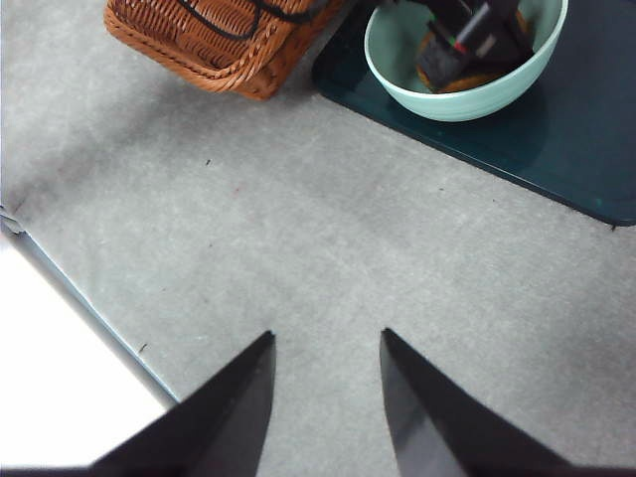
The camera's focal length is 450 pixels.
> In the direction the gripper is pointing, how far off is the teal-green bowl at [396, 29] (centimeters)? Format: JSON
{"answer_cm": 23.3}
> In the gripper's frame, what is the left/right and up/down move toward the teal-green bowl (centimeters)? Format: JSON Use signs: + is right and down.
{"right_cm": 4.7, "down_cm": -9.3}
